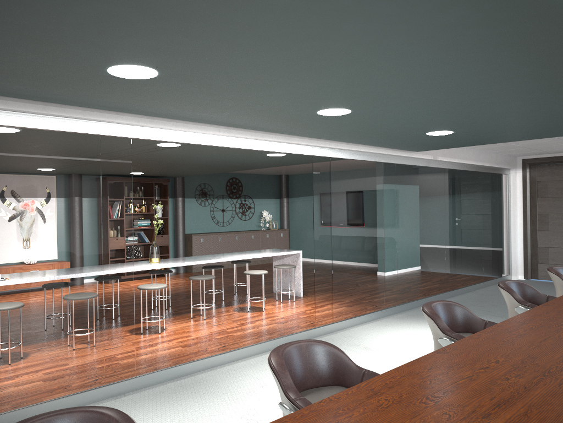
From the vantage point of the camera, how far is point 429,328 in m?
5.33

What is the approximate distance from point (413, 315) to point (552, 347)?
3951 millimetres

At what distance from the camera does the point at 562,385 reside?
1679 millimetres

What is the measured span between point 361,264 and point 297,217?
706cm

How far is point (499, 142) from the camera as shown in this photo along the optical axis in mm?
5450

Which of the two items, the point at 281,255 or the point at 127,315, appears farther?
the point at 281,255

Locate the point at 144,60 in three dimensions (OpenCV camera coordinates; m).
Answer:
(-0.64, -0.70, 2.28)

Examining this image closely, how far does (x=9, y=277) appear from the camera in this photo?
3.05 meters

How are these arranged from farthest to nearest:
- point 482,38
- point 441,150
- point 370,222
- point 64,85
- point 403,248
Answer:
1. point 441,150
2. point 403,248
3. point 370,222
4. point 64,85
5. point 482,38

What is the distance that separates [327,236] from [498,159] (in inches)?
175

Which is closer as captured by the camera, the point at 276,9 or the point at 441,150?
the point at 276,9

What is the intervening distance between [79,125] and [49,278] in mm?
1051

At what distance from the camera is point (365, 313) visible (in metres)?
5.66

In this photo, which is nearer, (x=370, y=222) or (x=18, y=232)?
(x=18, y=232)

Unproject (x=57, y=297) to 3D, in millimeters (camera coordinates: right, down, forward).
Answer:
(-1496, 575, 3256)

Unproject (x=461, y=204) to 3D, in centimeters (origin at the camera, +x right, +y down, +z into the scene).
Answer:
(273, -10, 740)

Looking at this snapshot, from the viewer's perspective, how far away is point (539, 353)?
2044 millimetres

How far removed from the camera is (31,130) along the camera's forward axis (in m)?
3.15

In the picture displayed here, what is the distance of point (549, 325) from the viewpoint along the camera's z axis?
8.26ft

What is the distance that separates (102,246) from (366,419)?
2577 mm

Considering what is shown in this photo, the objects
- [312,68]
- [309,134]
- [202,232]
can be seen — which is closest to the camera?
[312,68]

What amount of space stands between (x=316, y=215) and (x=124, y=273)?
2.18 meters

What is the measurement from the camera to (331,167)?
5257 millimetres
